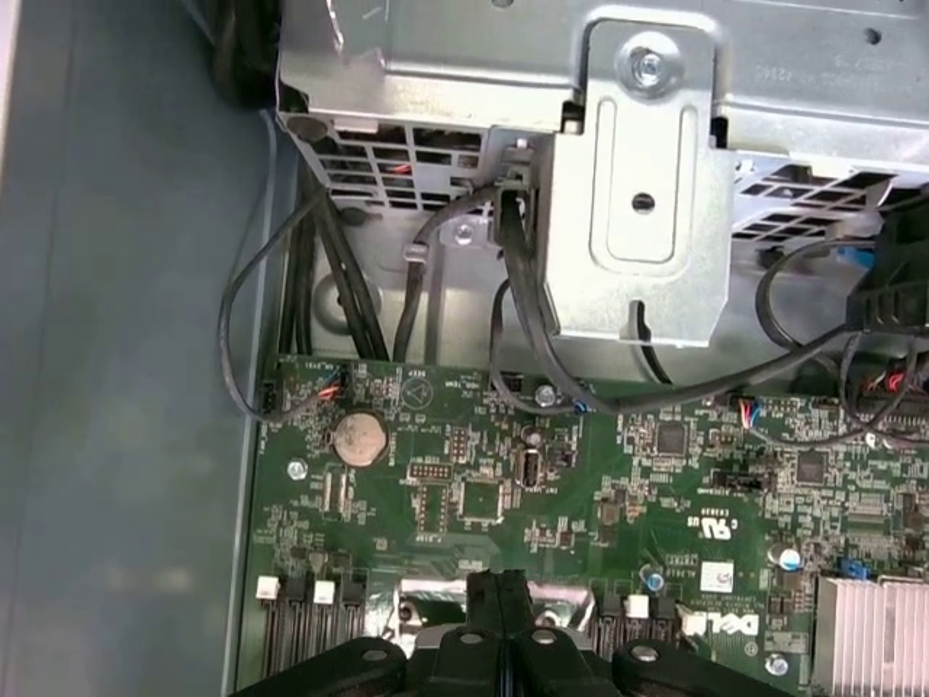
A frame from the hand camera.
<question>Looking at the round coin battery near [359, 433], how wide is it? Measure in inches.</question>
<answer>~0.8 inches</answer>
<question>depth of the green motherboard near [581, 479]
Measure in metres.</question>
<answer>~0.227 metres</answer>
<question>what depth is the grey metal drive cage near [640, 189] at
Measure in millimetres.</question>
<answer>~148 millimetres</answer>
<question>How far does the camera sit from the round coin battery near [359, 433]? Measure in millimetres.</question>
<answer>~219 millimetres</answer>
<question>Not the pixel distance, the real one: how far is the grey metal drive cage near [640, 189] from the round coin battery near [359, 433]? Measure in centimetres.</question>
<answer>~13.2 centimetres</answer>
